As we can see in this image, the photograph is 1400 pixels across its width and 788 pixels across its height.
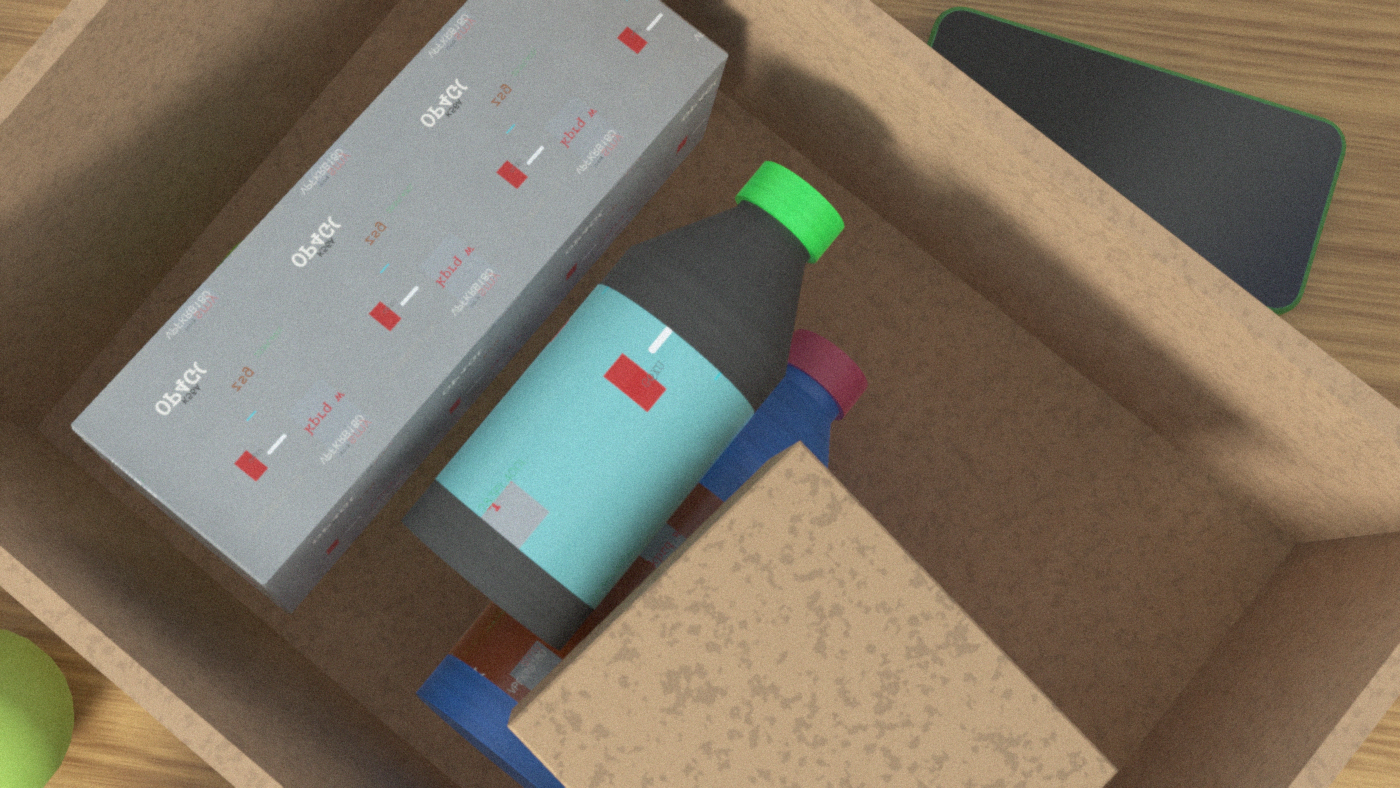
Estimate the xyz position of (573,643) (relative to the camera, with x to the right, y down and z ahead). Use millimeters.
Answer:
(-37, 72, 533)

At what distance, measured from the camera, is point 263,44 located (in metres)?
0.588

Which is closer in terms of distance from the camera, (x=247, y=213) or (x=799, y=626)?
(x=799, y=626)

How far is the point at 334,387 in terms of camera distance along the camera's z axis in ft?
1.652

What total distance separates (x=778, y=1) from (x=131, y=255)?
0.243 m

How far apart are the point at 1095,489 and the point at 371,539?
0.251 metres

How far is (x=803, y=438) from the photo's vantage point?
569mm

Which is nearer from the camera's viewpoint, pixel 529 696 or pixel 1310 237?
pixel 529 696

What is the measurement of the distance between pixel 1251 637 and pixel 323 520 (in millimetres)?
299

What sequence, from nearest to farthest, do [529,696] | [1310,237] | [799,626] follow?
[799,626]
[529,696]
[1310,237]

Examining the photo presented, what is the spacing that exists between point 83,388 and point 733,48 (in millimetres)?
258

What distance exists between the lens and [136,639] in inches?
19.22

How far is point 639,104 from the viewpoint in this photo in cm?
53.3

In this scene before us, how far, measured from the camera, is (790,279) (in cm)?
51.7

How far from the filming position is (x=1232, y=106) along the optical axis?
64.3 cm

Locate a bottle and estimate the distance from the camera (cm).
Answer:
(627, 407), 49.5 cm

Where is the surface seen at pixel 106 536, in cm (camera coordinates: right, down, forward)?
(-18.5, 4.4, 57.3)

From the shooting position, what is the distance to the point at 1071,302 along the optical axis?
56.8 centimetres
